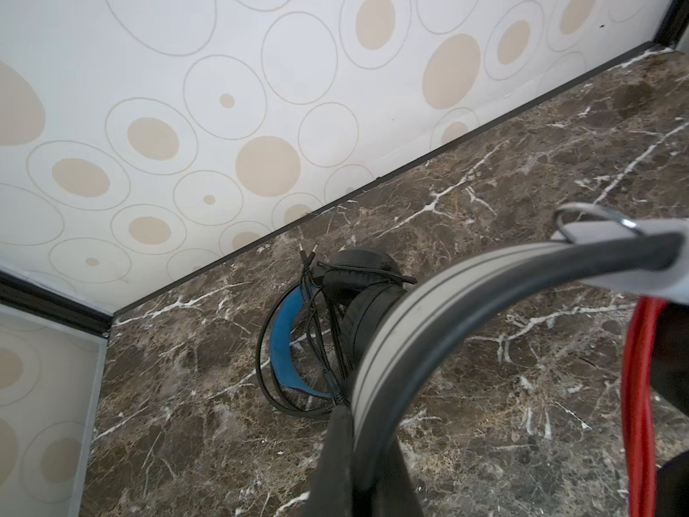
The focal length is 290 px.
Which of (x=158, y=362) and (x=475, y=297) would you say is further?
(x=158, y=362)

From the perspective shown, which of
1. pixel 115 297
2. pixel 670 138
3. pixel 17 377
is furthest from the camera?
pixel 115 297

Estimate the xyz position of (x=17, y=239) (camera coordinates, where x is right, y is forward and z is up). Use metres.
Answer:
(-0.475, 0.447, 0.027)

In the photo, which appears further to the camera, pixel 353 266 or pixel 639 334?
pixel 353 266

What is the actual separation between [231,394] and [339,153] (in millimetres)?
393

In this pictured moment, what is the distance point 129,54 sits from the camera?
0.34 meters

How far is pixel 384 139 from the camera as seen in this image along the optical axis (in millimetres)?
514

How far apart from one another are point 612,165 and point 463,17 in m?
0.29

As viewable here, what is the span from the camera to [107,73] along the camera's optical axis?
13.59 inches

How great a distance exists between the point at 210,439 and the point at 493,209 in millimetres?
498

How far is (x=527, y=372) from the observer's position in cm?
31.2

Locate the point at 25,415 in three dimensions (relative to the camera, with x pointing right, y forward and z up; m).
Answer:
(-0.467, 0.449, -0.214)

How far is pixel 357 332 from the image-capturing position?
0.987 ft

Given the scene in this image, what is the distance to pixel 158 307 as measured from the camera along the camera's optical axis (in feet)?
1.78

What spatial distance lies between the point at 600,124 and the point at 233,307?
0.66 metres

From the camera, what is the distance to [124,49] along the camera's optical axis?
0.34 m

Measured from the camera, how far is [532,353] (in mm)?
320
